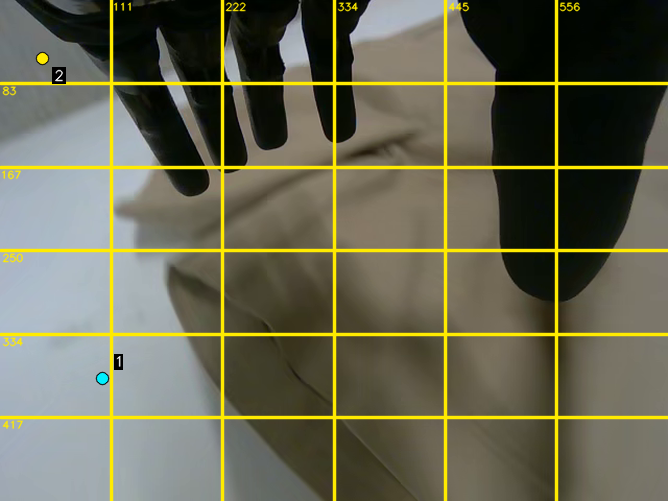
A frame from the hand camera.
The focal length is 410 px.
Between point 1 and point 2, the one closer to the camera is point 1.
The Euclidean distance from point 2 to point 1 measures 502 millimetres.
